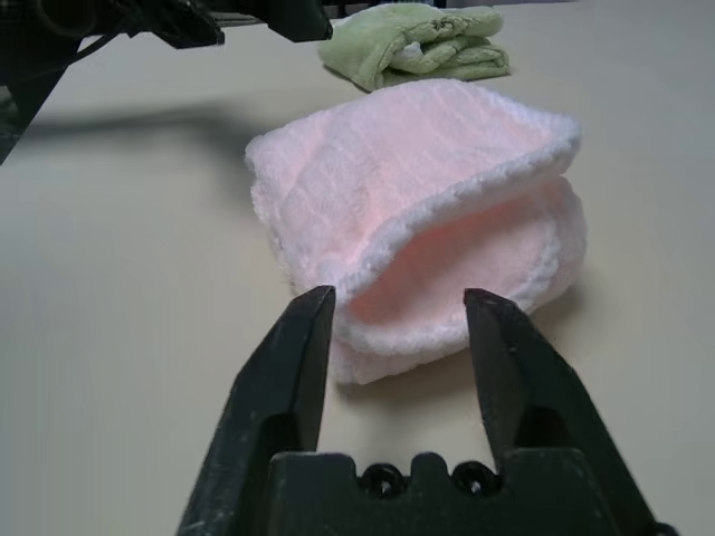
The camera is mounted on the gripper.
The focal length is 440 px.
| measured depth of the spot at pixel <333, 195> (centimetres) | 18.1 |
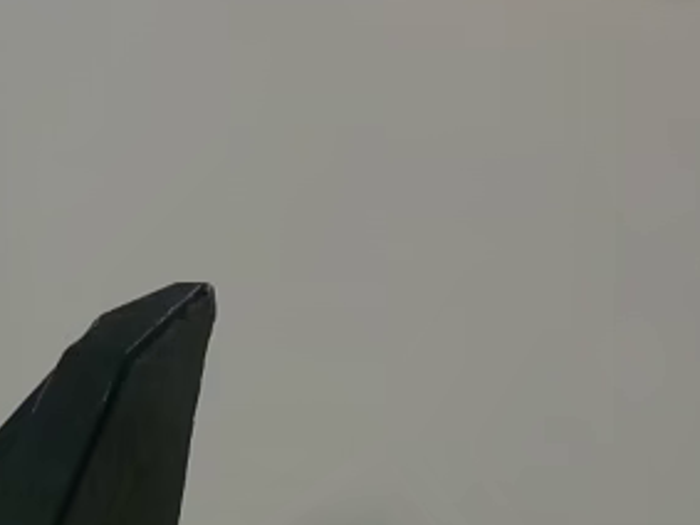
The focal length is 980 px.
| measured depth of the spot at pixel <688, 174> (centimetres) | 23.4 |
